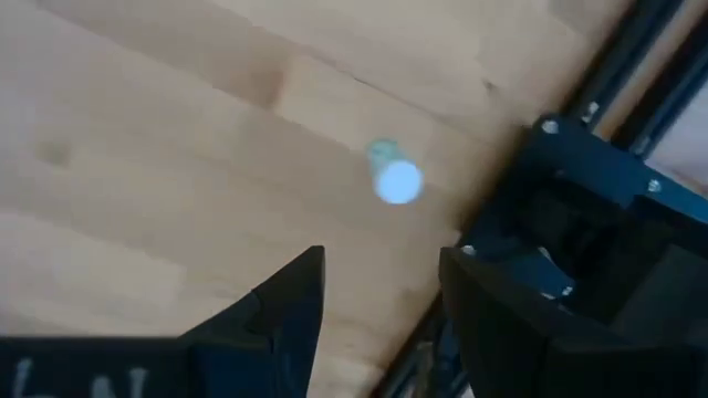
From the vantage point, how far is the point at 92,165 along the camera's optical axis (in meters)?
0.246

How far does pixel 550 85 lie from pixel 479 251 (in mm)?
134

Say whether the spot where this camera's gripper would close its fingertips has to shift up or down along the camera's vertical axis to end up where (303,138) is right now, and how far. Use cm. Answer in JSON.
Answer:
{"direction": "up", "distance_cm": 5.9}

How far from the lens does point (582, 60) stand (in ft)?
0.830

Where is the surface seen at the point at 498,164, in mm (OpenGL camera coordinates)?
(112, 25, -277)

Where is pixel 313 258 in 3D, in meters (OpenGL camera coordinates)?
(-0.010, -0.016, -0.089)

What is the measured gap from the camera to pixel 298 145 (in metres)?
0.256

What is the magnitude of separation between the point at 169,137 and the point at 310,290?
213 millimetres

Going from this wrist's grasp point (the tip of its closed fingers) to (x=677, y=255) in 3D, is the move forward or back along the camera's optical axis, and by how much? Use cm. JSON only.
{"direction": "forward", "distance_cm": 3.7}

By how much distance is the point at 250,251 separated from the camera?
0.285 meters

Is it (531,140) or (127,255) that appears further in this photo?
(127,255)

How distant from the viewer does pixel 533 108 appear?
26.2cm

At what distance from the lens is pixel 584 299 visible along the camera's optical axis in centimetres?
18.2

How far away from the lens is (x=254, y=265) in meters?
0.291

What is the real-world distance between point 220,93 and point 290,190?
3.26 inches

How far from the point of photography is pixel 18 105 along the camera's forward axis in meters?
0.227

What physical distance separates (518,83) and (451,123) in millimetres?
54

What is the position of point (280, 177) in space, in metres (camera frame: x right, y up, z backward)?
(-0.055, 0.014, -0.264)

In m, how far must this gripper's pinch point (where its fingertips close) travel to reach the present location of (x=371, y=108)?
0.163

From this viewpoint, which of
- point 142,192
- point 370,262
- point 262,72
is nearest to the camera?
point 262,72

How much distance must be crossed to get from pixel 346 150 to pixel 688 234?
19.1 centimetres

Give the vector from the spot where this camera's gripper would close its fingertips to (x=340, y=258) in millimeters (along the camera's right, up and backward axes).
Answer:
(-22, -33, -187)

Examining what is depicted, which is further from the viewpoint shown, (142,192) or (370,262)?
(370,262)

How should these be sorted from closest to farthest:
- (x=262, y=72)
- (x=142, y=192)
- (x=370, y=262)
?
(x=262, y=72)
(x=142, y=192)
(x=370, y=262)

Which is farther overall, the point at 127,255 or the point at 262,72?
the point at 127,255

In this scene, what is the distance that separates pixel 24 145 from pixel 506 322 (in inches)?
12.14

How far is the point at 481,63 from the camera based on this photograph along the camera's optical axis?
0.809ft
